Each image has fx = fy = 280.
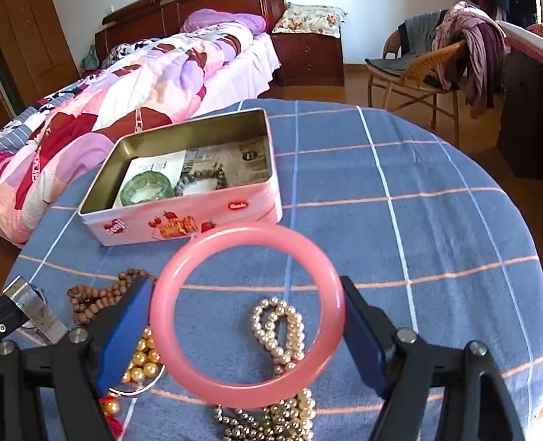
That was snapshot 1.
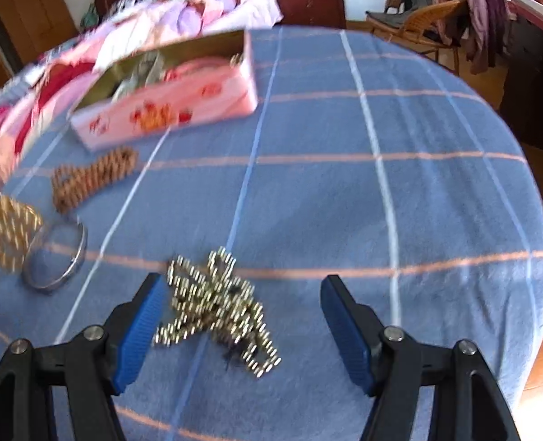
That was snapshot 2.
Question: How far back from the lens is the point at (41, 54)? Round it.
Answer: Roughly 187 cm

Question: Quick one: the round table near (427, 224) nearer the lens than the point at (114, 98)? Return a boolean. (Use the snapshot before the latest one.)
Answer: True

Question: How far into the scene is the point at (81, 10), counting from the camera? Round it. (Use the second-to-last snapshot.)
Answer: Roughly 192 cm

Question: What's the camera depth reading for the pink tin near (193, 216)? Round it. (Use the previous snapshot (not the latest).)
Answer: Roughly 23 cm

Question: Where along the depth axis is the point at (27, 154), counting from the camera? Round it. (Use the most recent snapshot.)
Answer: Roughly 26 cm

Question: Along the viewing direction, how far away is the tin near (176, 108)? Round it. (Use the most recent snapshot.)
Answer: Roughly 22 cm

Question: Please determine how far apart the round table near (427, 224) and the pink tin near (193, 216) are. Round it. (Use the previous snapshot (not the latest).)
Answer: Roughly 20 cm

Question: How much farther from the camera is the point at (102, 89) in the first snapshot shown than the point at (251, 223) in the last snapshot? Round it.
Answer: 68 cm

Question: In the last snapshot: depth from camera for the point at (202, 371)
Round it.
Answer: Roughly 11 cm

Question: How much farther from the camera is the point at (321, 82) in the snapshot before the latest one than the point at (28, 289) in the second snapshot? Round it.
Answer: 182 cm

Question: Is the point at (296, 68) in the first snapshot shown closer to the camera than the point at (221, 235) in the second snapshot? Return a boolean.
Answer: False

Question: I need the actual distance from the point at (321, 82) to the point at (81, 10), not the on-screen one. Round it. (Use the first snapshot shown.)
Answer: Roughly 289 cm

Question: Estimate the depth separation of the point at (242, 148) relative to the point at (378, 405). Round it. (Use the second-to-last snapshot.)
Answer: Roughly 21 cm

